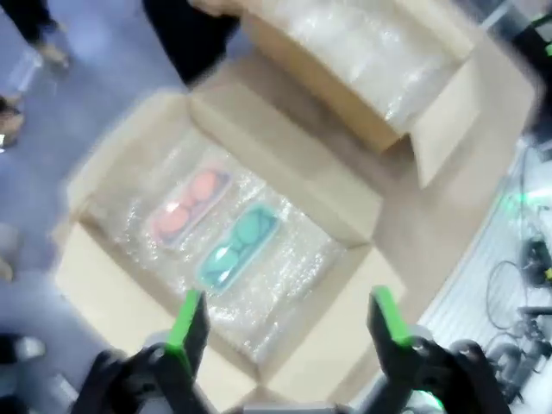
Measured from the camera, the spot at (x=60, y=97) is 55 inches away.
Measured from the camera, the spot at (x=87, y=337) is 49 inches away.
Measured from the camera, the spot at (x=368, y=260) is 17 inches away.
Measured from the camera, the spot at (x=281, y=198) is 21 inches away.
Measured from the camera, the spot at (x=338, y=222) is 19 inches away.
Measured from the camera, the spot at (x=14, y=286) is 47 inches away.
